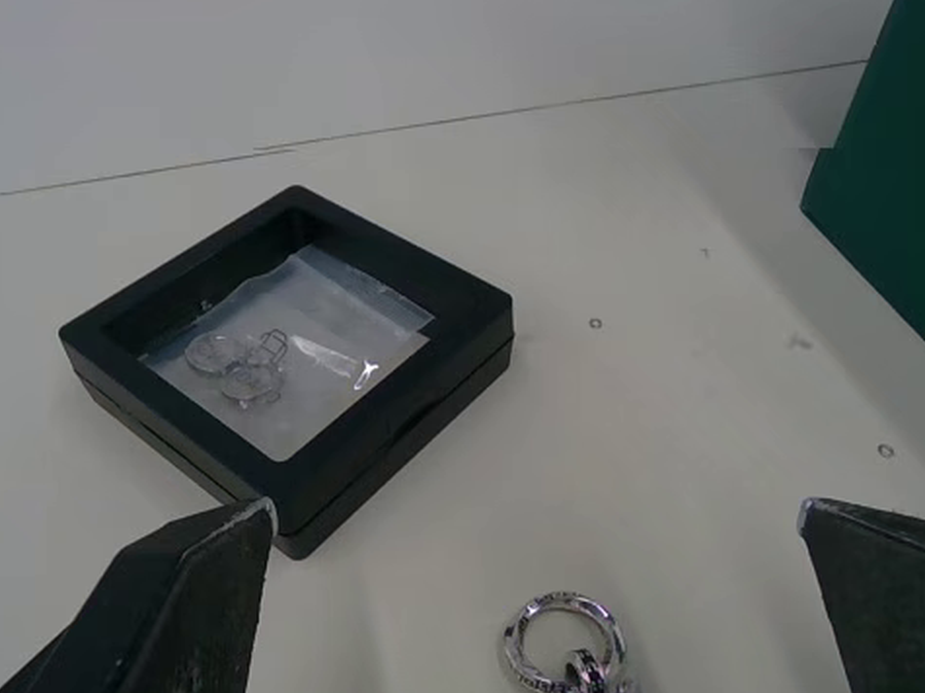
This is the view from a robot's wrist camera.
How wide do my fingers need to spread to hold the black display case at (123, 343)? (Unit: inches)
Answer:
2.8 in
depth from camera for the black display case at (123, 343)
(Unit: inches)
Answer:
6.5 in
